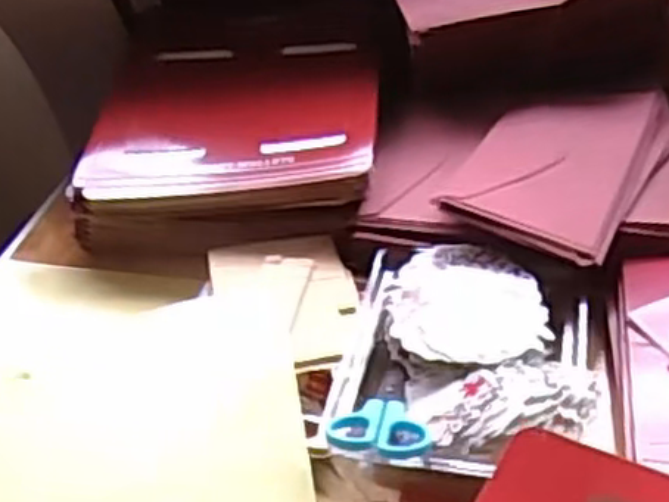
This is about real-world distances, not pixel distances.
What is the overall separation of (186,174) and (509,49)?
0.271 m

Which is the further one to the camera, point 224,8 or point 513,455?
point 224,8

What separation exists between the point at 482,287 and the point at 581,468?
146 mm

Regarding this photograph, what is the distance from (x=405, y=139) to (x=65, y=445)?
1.026ft

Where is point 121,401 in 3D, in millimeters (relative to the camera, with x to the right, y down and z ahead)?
(-118, 84, 541)

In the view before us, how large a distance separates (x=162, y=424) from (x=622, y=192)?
312 millimetres

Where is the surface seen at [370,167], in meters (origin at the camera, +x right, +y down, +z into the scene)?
(0.023, -0.054, 0.626)

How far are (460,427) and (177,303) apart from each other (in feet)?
0.688

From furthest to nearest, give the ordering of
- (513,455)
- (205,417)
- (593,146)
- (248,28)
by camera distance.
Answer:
(248,28), (593,146), (205,417), (513,455)

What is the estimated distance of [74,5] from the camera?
795 mm

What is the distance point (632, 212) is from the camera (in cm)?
60.7

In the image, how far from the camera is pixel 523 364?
0.510 m

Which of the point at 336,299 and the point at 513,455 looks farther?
the point at 336,299

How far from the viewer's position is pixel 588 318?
1.793 ft

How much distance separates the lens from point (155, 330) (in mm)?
585

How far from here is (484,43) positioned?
0.754 meters

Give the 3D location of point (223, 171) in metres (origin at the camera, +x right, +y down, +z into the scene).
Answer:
(-0.075, -0.054, 0.655)

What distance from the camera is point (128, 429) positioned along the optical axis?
1.725 ft

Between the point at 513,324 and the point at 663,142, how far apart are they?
20.4 cm

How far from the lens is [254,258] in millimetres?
622

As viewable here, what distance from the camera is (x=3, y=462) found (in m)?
0.508

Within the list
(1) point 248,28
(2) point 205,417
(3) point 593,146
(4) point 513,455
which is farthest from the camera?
(1) point 248,28
